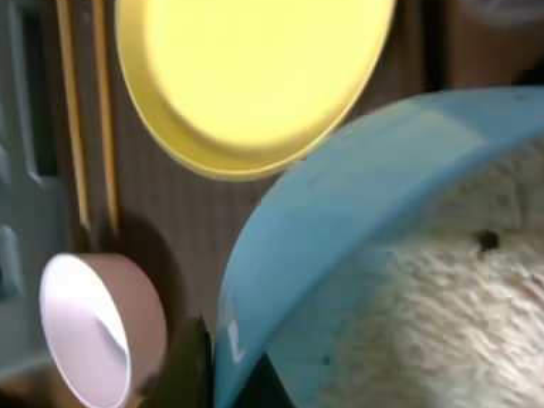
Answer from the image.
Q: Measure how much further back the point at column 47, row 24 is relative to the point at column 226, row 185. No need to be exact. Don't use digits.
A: Eight centimetres
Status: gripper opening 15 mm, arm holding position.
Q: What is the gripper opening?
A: 15 mm
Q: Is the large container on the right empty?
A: No, it has contents
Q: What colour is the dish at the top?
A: The dish at the top is yellow.
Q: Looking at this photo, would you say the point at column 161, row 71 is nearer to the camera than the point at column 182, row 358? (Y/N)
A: N
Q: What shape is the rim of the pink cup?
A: The rim of the pink cup is round.
